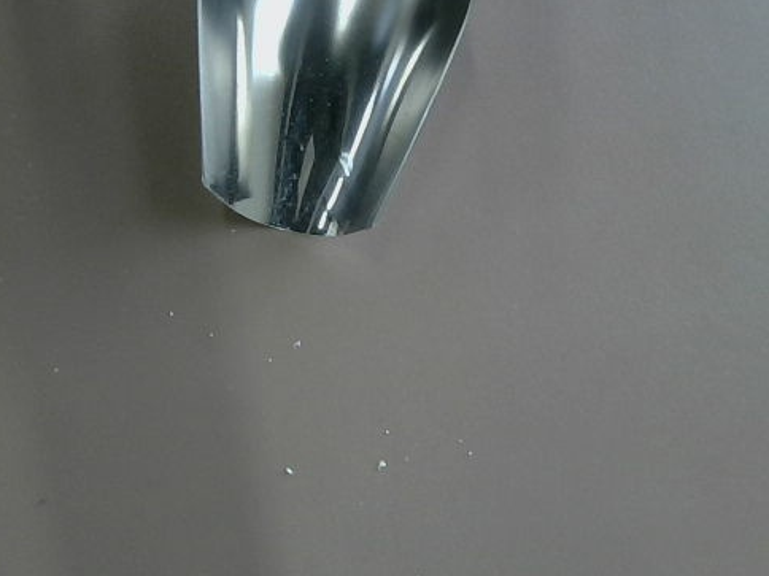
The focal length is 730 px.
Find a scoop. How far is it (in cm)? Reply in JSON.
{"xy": [332, 42], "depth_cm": 27.2}
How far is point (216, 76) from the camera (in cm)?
26.9
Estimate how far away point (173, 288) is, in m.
0.30
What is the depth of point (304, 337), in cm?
30.5
